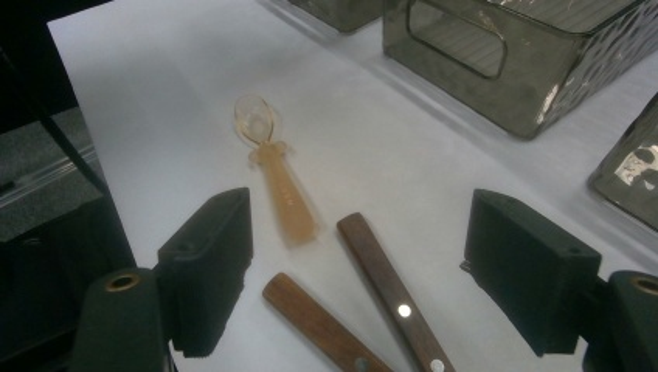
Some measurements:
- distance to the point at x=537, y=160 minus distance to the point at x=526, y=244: 14.0 cm
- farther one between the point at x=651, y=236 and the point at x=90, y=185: the point at x=90, y=185
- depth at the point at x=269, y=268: 19.1 cm
